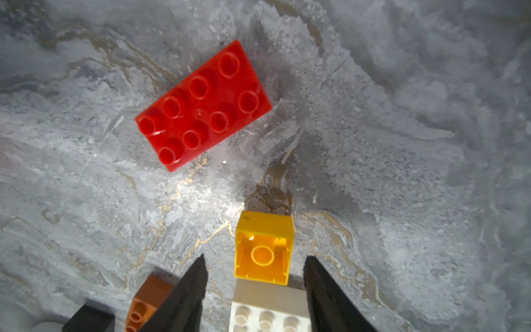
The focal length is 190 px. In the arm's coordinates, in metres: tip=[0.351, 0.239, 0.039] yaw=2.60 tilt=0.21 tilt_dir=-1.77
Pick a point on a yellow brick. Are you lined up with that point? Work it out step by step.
Yellow brick: at (262, 230)
Going straight down, the gripper lands at: (260, 251)
Error right in the image ≈ 0.001 m
Error up in the image ≈ 0.014 m
Image right, in the arm's axes = (cos(yaw), sin(yaw)) = (cos(2.60), sin(2.60)) = (-0.857, 0.516)
Image up, in the arm's axes = (-sin(yaw), cos(yaw)) = (-0.516, -0.857)
Move = error right × image right + error up × image up = 0.001 × (-0.857, 0.516) + 0.014 × (-0.516, -0.857) = (-0.008, -0.011) m
Goal = tip + move = (0.351, 0.239) + (-0.008, -0.011) = (0.343, 0.228) m
Length of the move = √((-0.008)² + (-0.011)²) = 0.014 m
Lined up (within 0.02 m)? 0.014 < 0.02, so yes
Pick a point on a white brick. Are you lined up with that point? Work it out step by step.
White brick: at (270, 308)
Going straight down, the gripper lands at: (260, 251)
Error right in the image ≈ 0.007 m
Error up in the image ≈ -0.044 m
Image right, in the arm's axes = (cos(yaw), sin(yaw)) = (cos(2.60), sin(2.60)) = (-0.857, 0.516)
Image up, in the arm's axes = (-sin(yaw), cos(yaw)) = (-0.516, -0.857)
Move = error right × image right + error up × image up = 0.007 × (-0.857, 0.516) + (-0.044) × (-0.516, -0.857) = (0.017, 0.041) m
Goal = tip + move = (0.351, 0.239) + (0.017, 0.041) = (0.368, 0.280) m
Length of the move = √(0.017² + 0.041²) = 0.044 m
Lined up (within 0.02 m)? 0.044 ≥ 0.02, so no
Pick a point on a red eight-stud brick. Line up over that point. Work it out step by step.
Red eight-stud brick: at (203, 106)
Going straight down, the gripper lands at: (260, 251)
Error right in the image ≈ -0.027 m
Error up in the image ≈ 0.075 m
Image right, in the arm's axes = (cos(yaw), sin(yaw)) = (cos(2.60), sin(2.60)) = (-0.857, 0.516)
Image up, in the arm's axes = (-sin(yaw), cos(yaw)) = (-0.516, -0.857)
Move = error right × image right + error up × image up = -0.027 × (-0.857, 0.516) + 0.075 × (-0.516, -0.857) = (-0.016, -0.078) m
Goal = tip + move = (0.351, 0.239) + (-0.016, -0.078) = (0.335, 0.161) m
Length of the move = √((-0.016)² + (-0.078)²) = 0.080 m
Lined up to begin with (within 0.02 m)? 0.080 ≥ 0.02, so no
